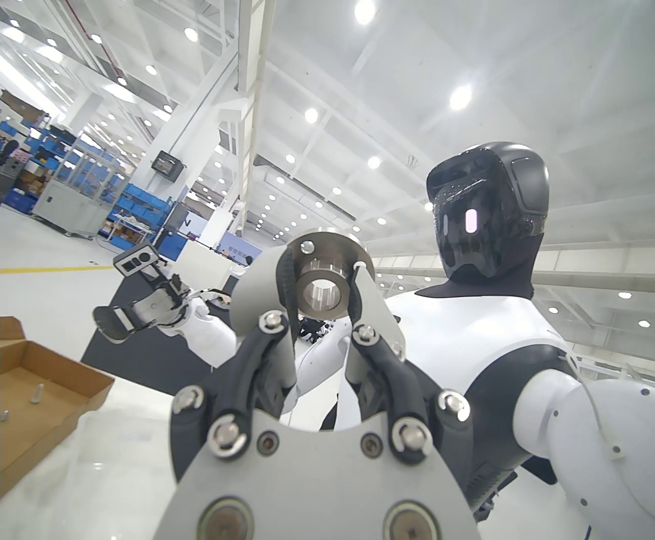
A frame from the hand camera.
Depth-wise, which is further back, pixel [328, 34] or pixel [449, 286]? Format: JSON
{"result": "pixel [328, 34]"}
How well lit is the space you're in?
Brightly lit by ceiling lights
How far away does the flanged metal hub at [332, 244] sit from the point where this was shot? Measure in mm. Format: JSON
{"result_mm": 126}
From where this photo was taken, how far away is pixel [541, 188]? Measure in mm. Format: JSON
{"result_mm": 354}
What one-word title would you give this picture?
Robotics
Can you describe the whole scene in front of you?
My gripper is holding a round metal part with a hole through it, in a large, white, industrial-looking hall. A white humanoid robot with a glossy black head is on the right, and a robotic hand or gripper is on the left near an open cardboard box. Blue bins and shelving stand in the background under a high ceiling dotted with lights.
